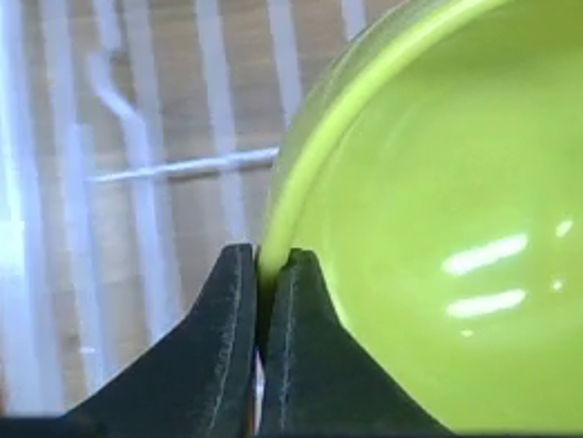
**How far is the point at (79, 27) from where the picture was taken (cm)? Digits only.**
37

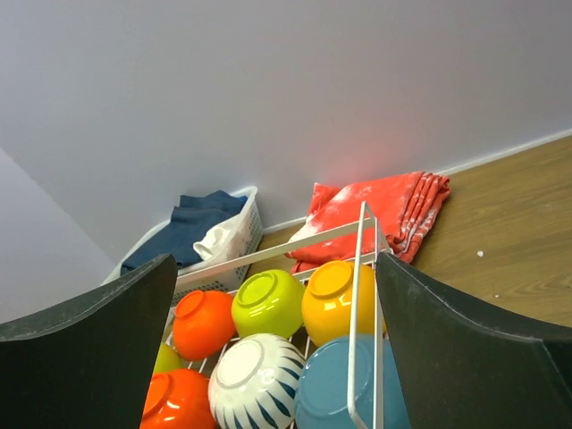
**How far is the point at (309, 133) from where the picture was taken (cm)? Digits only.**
68

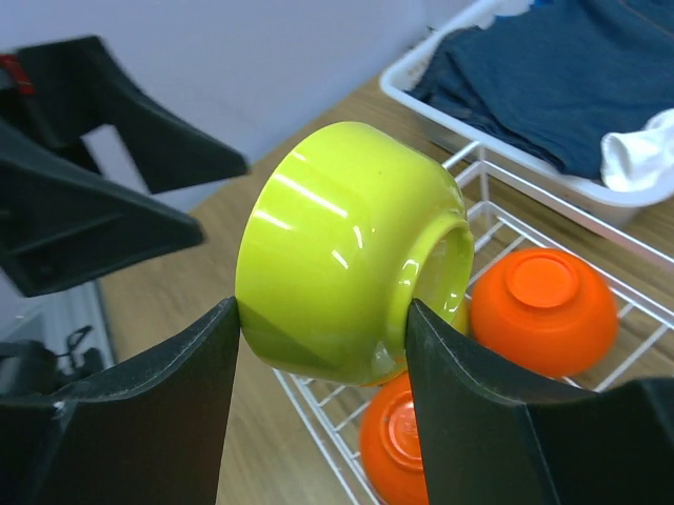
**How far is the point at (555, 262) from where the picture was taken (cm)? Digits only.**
31

